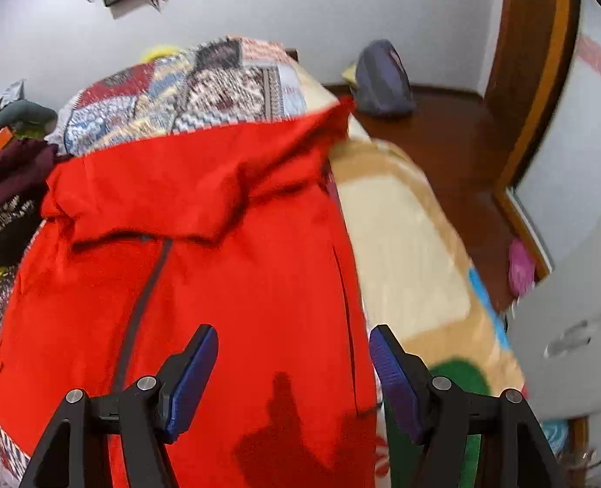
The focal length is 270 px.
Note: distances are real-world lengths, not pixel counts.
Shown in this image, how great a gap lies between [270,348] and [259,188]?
166 mm

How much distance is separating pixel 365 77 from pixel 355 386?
1.447 metres

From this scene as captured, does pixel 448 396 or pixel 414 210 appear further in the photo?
pixel 414 210

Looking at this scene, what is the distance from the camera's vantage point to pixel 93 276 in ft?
0.729

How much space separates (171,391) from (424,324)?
186 millimetres

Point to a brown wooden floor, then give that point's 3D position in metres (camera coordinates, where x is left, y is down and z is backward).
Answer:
[442, 149], at (-0.688, -0.467, -1.110)

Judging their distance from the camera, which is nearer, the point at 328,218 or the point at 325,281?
the point at 325,281

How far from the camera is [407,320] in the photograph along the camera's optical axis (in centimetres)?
19.0

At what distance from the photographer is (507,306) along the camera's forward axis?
0.656 meters

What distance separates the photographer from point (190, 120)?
405mm

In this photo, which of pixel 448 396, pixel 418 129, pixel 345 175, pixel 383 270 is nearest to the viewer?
pixel 448 396

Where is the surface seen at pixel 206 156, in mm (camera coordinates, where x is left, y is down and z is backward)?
(126, -120, -334)

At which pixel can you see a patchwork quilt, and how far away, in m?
(222, 85), 0.492 m

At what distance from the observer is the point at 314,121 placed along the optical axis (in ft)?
0.921

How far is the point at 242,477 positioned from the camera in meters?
0.114

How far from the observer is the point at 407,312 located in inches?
7.65

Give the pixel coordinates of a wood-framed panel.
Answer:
(524, 106)

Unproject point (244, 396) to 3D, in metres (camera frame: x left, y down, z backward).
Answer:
(0.036, 0.098, -0.150)

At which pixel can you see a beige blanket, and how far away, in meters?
[408,245], 0.238 meters

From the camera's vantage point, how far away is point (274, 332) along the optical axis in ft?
0.599

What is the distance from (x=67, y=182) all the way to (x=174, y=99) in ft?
0.951
